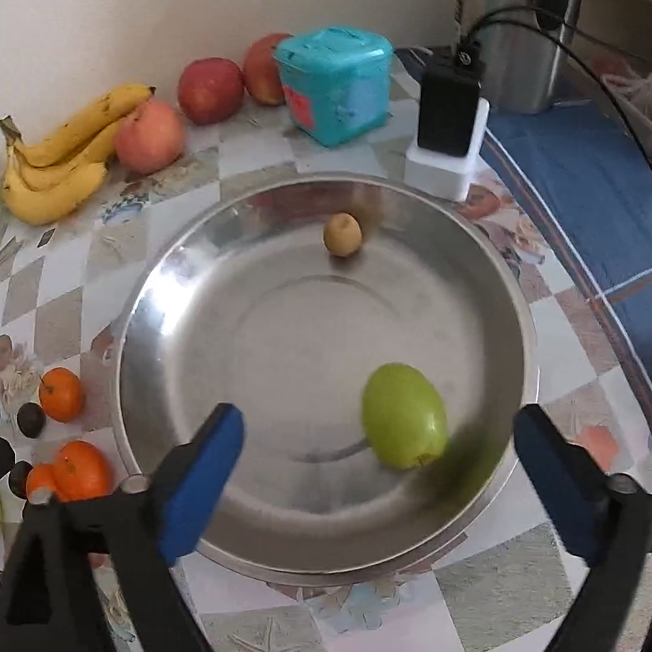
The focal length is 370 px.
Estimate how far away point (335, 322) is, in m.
0.218
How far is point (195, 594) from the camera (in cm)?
14.1
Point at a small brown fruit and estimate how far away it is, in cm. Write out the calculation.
Pixel: (342, 231)
Edge pixels: (342, 213), (342, 257)
Apparent size = 257 − 213 = 44 px
Real size ≈ 2.8 cm
Depth = focal length × real size ÷ apparent size = 370 × 2.8 ÷ 44 = 23.5 cm
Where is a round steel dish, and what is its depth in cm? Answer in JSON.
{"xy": [245, 313], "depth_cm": 22.2}
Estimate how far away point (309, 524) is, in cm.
16.2
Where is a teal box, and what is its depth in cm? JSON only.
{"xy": [335, 71], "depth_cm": 23.0}
